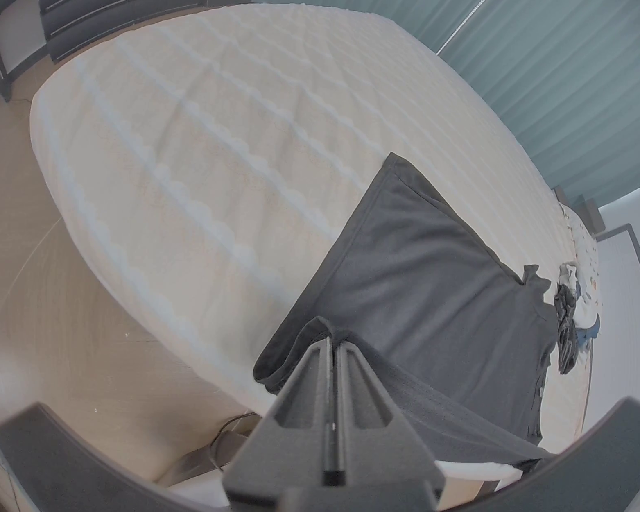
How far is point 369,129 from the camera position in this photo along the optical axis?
0.921 feet

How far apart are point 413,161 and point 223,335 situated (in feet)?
1.110

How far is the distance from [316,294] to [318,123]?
21.4 cm

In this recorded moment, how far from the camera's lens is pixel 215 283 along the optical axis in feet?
0.530

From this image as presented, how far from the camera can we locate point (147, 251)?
14.6cm

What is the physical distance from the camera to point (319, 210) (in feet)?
0.705

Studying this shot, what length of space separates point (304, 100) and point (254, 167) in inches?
5.66

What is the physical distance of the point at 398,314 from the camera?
0.209 m

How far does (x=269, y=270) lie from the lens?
18.0 cm

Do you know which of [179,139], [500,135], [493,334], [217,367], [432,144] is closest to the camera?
[217,367]

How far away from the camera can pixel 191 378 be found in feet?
1.560

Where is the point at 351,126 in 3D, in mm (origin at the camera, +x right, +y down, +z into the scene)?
(43, -183, 268)

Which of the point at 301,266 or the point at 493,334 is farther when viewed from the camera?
the point at 493,334

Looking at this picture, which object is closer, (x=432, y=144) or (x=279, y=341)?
(x=279, y=341)

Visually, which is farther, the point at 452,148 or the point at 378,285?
the point at 452,148

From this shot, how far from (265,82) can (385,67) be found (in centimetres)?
35.9

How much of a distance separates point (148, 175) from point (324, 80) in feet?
0.976

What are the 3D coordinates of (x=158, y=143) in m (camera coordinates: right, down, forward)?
(-0.164, -0.109, 0.165)

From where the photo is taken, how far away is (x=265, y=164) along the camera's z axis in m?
0.204

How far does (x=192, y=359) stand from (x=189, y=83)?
0.308 meters

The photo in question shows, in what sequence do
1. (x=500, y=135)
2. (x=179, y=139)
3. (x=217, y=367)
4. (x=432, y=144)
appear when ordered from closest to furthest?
(x=217, y=367) → (x=179, y=139) → (x=432, y=144) → (x=500, y=135)

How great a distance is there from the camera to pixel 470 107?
55.6 centimetres

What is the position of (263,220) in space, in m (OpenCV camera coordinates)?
(-0.052, -0.031, 0.189)
